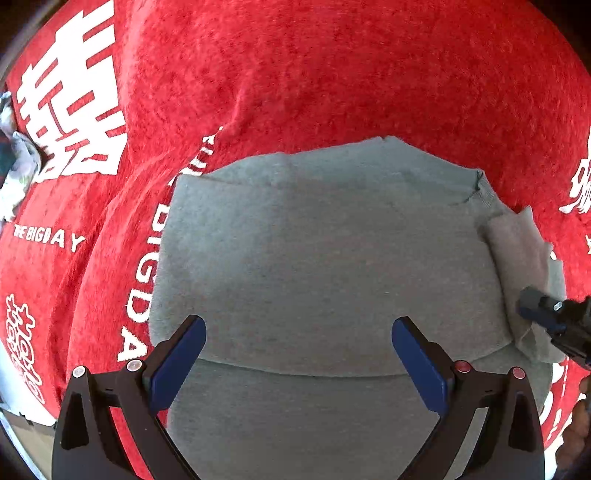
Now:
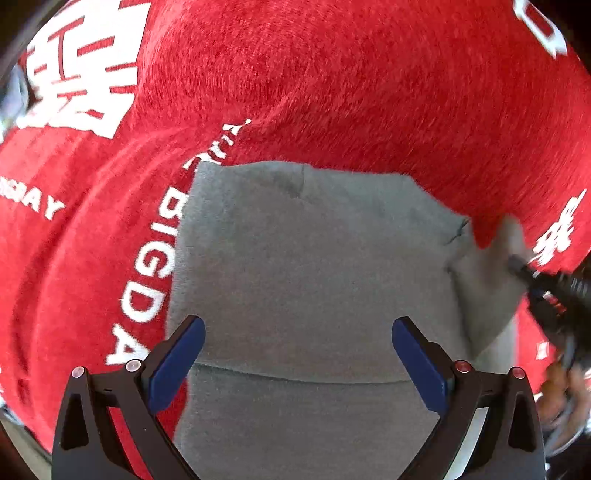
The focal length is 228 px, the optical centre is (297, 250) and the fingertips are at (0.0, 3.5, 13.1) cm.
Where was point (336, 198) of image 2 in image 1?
[311, 178]
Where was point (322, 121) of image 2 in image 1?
[279, 106]
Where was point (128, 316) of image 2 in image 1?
[131, 318]
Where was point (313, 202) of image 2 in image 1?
[287, 188]
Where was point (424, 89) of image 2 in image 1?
[364, 38]
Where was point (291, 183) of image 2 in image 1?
[262, 174]
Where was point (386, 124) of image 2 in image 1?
[344, 88]
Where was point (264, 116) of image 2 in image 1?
[230, 120]
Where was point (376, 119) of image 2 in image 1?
[332, 86]
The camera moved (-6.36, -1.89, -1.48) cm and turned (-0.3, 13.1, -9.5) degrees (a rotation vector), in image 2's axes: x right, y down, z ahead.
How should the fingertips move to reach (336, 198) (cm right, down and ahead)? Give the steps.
In image 1: (311, 178)
Lens distortion: small
Without the rotation = (311, 178) rotated by (0.3, -13.1, 9.5) degrees = (271, 175)
Shift in x = 271 - 336 = -65 px
Pixels from centre = 271 - 297 = -26 px
Depth = (focal length * move right - pixels from centre * move ahead) / shift = (228 * (-6.36) - (-26) * (-1.48)) / (-65) = (-1450.08 - 38.48) / (-65) = -1488.56 / (-65) = 22.9 cm
Right of the camera: about 4.1 cm
Down from the camera: about -5.4 cm
Offset = (right, down, depth) - fingertips = (4.1, -5.4, 22.9) - (0.0, 3.5, 13.1) = (4.1, -8.9, 9.8) cm
Between the fingers? no
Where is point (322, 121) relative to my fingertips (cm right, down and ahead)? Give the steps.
In image 1: (279, 106)
Lens distortion: large, but it has little effect on this depth
Without the rotation = (279, 106) rotated by (0.3, -13.1, 9.5) degrees = (250, 94)
Shift in x = 250 - 322 = -72 px
Pixels from centre = 250 - 297 = -47 px
Depth = (focal length * move right - pixels from centre * move ahead) / shift = (228 * (-6.36) - (-47) * (-1.48)) / (-72) = (-1450.08 - 69.56) / (-72) = -1519.64 / (-72) = 21.1 cm
Right of the camera: about 2.6 cm
Down from the camera: about -13.6 cm
Offset = (right, down, depth) - fingertips = (2.6, -13.6, 21.1) - (0.0, 3.5, 13.1) = (2.6, -17.1, 8.0) cm
Between the fingers? no
